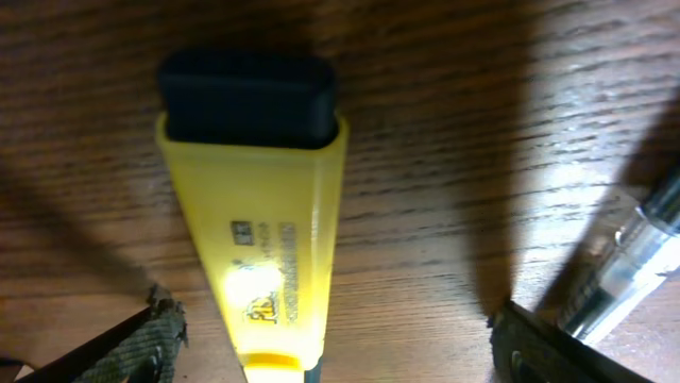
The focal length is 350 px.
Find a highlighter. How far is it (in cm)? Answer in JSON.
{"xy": [251, 129], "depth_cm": 4.7}
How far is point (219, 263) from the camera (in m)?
0.06
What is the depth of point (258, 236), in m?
0.06
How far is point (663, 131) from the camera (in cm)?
5.7
